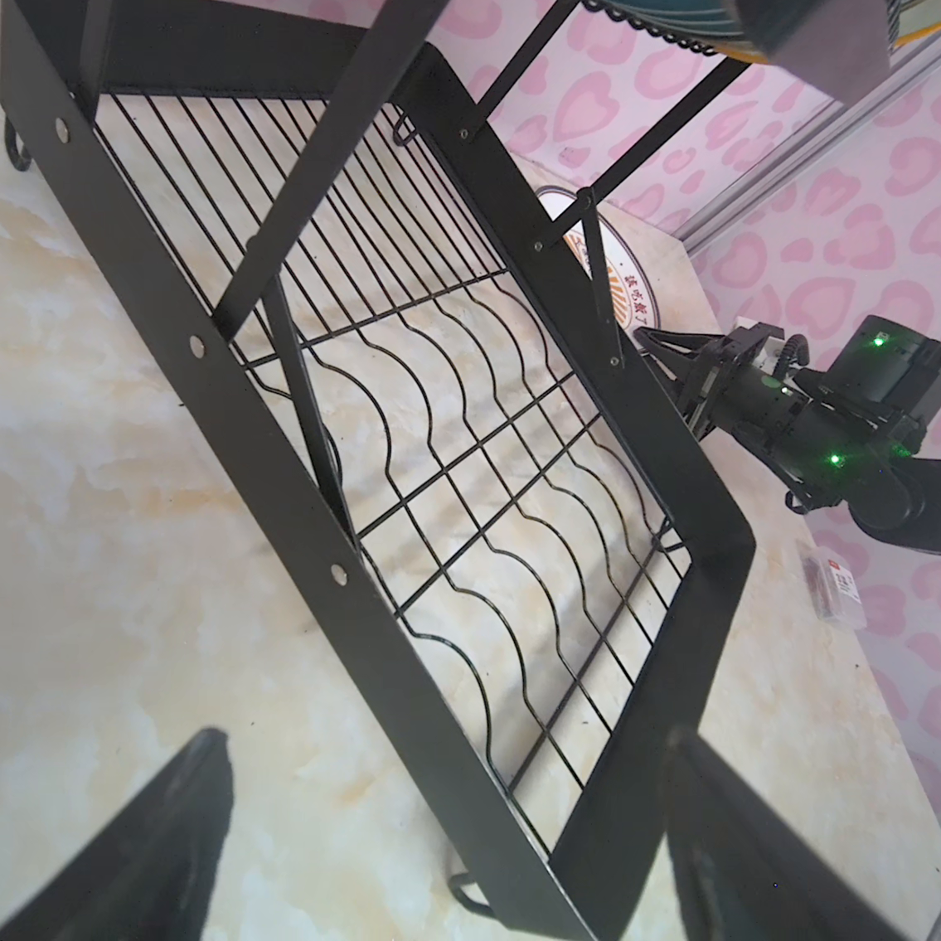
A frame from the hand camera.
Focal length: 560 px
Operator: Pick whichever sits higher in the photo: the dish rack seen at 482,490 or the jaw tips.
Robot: The dish rack seen at 482,490.
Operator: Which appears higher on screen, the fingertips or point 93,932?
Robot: The fingertips.
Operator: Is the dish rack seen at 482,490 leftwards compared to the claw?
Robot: No.
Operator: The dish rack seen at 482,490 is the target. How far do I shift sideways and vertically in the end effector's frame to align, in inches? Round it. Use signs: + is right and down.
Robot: [1, 3]
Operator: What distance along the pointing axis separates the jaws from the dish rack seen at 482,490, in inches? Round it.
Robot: 8
